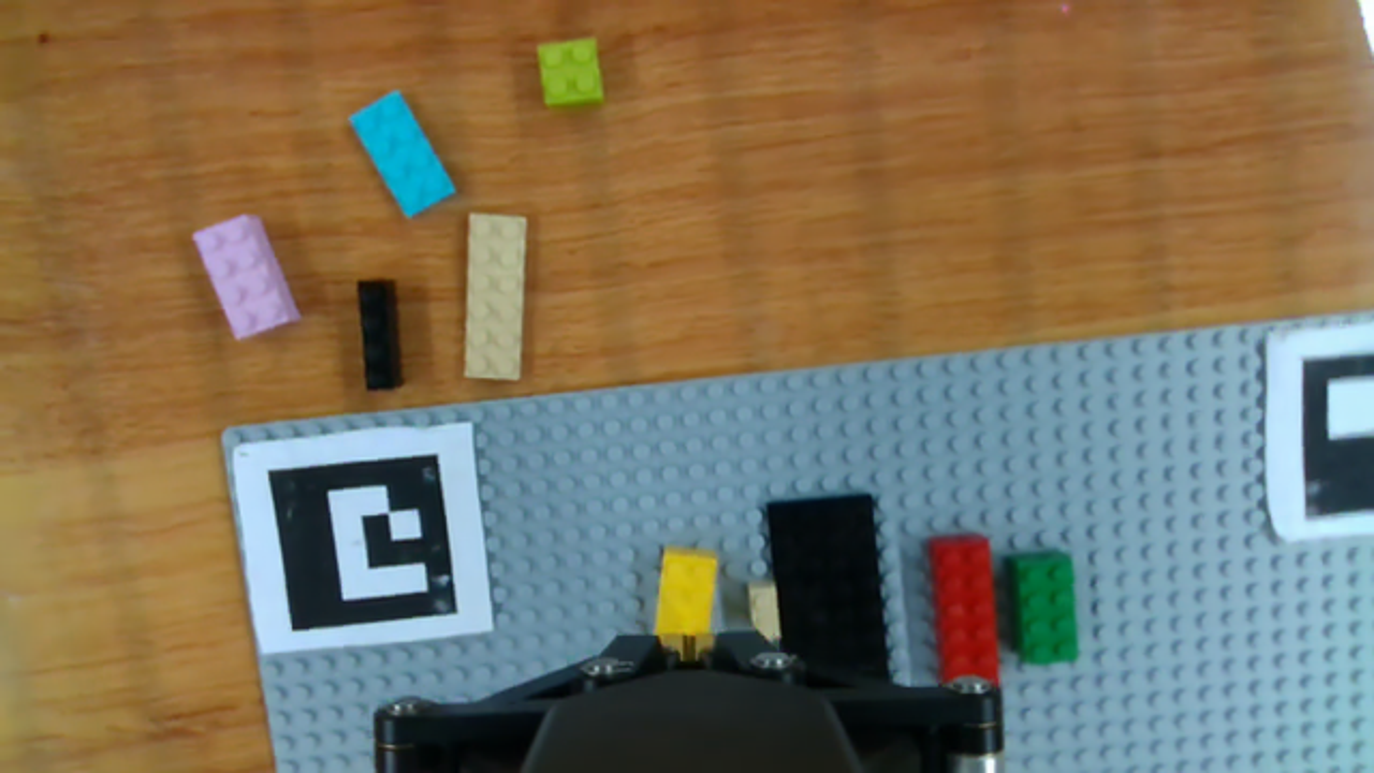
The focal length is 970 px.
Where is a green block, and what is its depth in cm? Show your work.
Location: (1042, 570)
Edge pixels: (1038, 555), (1049, 662)
Apparent size = sqrt((1049 - 1038)^2 + (662 - 555)^2) = 108 px
Real size ≈ 3.3 cm
Distance from the camera = focal length * real size / apparent size = 970 * 3.3 / 108 = 29.6 cm
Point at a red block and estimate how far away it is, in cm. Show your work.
Location: (960, 555)
Edge pixels: (934, 612), (994, 607)
Apparent size = sqrt((994 - 934)^2 + (612 - 607)^2) = 60 px
Real size ≈ 1.8 cm
Distance from the camera = focal length * real size / apparent size = 970 * 1.8 / 60 = 29.1 cm
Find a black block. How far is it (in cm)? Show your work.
Location: (823, 535)
Edge pixels: (777, 595), (879, 585)
Apparent size = sqrt((879 - 777)^2 + (595 - 585)^2) = 102 px
Real size ≈ 3.1 cm
Distance from the camera = focal length * real size / apparent size = 970 * 3.1 / 102 = 29.5 cm
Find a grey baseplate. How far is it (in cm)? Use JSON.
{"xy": [1076, 449], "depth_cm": 29.5}
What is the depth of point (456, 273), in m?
0.289
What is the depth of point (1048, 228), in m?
0.288
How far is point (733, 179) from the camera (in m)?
0.286
